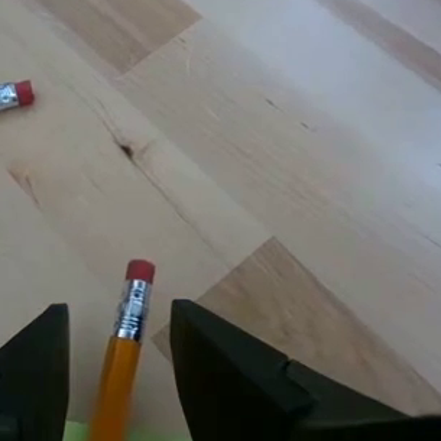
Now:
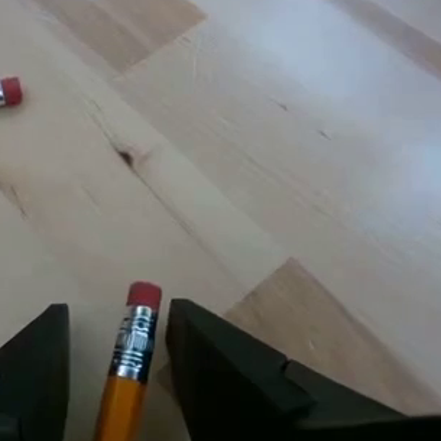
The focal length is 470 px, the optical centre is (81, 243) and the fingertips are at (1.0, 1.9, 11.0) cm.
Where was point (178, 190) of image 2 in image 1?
[173, 179]
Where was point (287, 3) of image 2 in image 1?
[278, 4]
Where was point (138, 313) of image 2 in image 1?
[135, 285]
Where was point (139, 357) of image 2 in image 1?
[135, 322]
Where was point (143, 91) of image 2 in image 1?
[142, 89]
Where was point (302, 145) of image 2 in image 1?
[287, 136]
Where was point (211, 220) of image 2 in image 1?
[202, 205]
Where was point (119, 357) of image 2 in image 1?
[119, 323]
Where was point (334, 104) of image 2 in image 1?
[318, 99]
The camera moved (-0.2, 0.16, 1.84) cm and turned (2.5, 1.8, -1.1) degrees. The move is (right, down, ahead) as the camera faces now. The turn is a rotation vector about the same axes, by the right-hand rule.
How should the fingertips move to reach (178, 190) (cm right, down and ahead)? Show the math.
Match in image 1: (173, 179)
Lens distortion: small
Corrected for the turn = (173, 179) rotated by (-2.5, -1.8, 1.1) degrees = (158, 202)
Disparity in x = 158 - 178 = -20 px
Pixels from centre = 158 - 81 = 77 px
Depth = (focal length * move right - pixels from centre * move ahead) / disparity = (470 * (-0.2) - 77 * 1.84) / (-20) = (-94 - 141.68) / (-20) = -235.68 / (-20) = 11.8 cm
Right of the camera = (x - centre x) * depth / focal length = (178 - 81) * 11.8 / 470 = 2.4 cm
Down from the camera = (y - centre y) * depth / focal length = (190 - 243) * 11.8 / 470 = -1.3 cm
Offset = (right, down, depth) - fingertips = (2.4, -1.3, 11.8) - (1.0, 1.9, 11.0) = (1.4, -3.2, 0.8) cm
If I closed now, would that point be between the fingertips? no
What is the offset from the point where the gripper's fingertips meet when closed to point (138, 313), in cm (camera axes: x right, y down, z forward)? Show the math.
Match in image 1: (135, 285)
Lens distortion: small
Corrected for the turn = (135, 285) rotated by (-2.5, -1.8, 1.1) degrees = (119, 306)
Disparity in x = 119 - 138 = -19 px
Pixels from centre = 119 - 81 = 38 px
Depth = (focal length * move right - pixels from centre * move ahead) / disparity = (470 * (-0.2) - 38 * 1.84) / (-19) = (-94 - 69.92) / (-19) = -163.92 / (-19) = 8.6 cm
Right of the camera = (x - centre x) * depth / focal length = (138 - 81) * 8.6 / 470 = 1.0 cm
Down from the camera = (y - centre y) * depth / focal length = (313 - 243) * 8.6 / 470 = 1.3 cm
Offset = (right, down, depth) - fingertips = (1.0, 1.3, 8.6) - (1.0, 1.9, 11.0) = (0.0, -0.6, -2.4) cm
If I closed now, would that point be between the fingertips? maybe
